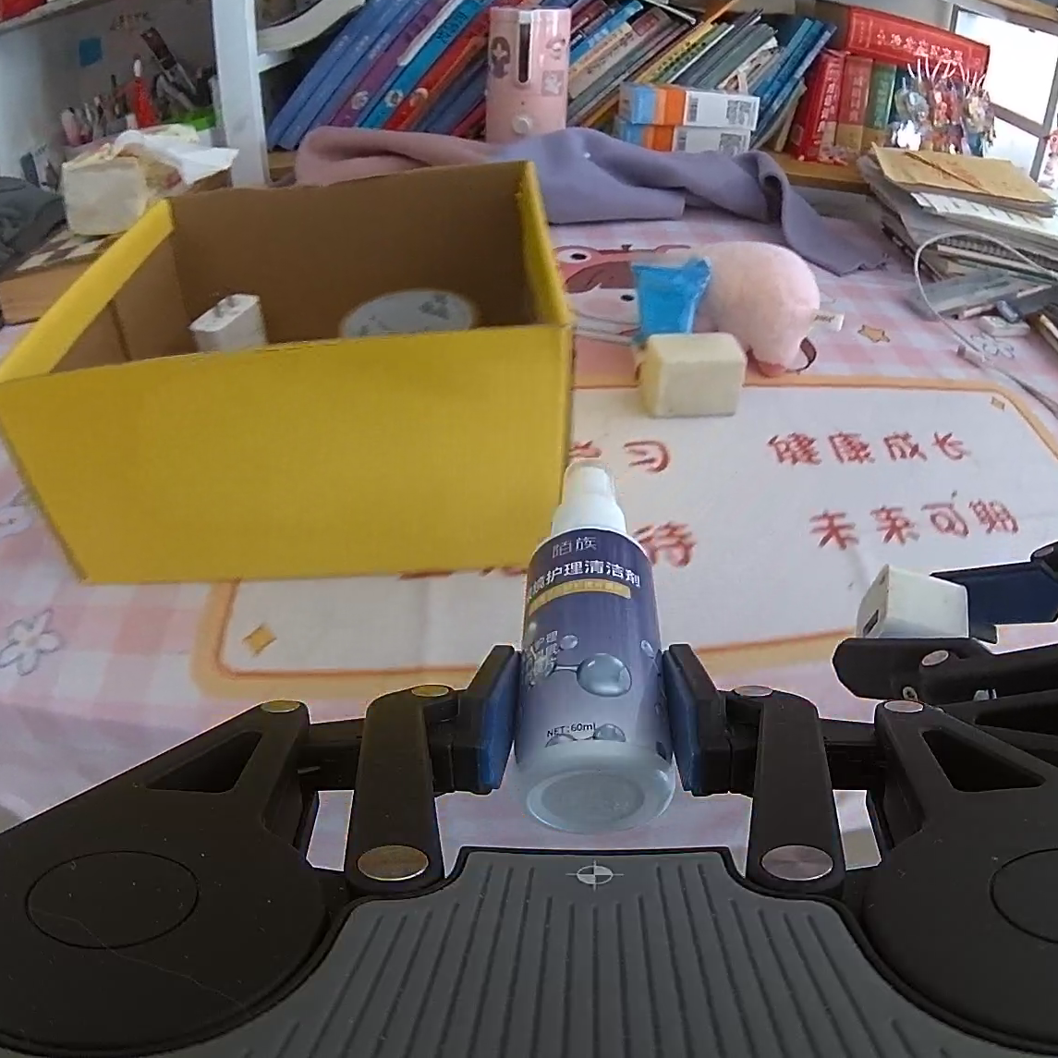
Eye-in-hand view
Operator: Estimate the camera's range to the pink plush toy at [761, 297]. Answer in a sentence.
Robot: The range from the camera to the pink plush toy at [761, 297] is 15.6 inches.
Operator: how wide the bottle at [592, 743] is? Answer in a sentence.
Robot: For the bottle at [592, 743], the width is 1.1 inches.
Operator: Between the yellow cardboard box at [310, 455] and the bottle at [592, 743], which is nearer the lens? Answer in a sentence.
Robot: Comparing the bottle at [592, 743] and the yellow cardboard box at [310, 455], the smaller distance from the camera belongs to the bottle.
